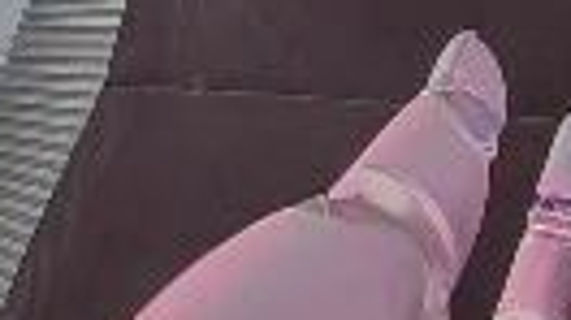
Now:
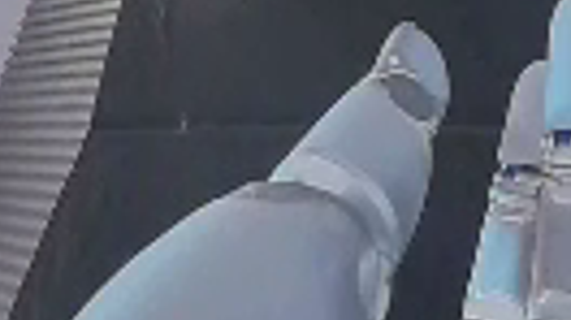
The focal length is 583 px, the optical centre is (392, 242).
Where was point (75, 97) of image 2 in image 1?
[91, 51]
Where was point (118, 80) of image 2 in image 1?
[135, 37]
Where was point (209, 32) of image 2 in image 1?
out of view
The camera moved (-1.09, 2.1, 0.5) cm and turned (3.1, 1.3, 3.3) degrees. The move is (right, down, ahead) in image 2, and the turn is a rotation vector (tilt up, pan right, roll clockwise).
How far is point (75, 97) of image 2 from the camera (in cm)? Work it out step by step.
In image 1: (91, 51)
Lens distortion: too large to triangulate
Depth ≈ 122.6 cm
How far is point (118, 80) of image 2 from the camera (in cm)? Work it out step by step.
In image 1: (135, 37)
Lens distortion: too large to triangulate
Depth ≈ 113.1 cm
